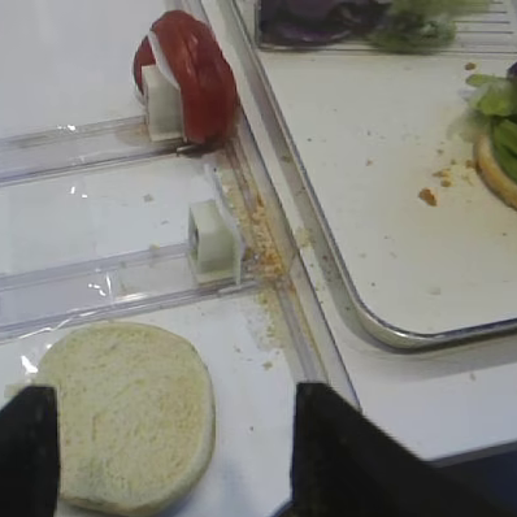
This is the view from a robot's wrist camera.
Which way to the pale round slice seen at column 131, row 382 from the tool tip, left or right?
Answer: left
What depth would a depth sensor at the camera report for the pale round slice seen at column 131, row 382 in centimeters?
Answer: 28
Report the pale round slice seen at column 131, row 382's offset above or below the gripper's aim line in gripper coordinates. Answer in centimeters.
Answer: down by 7
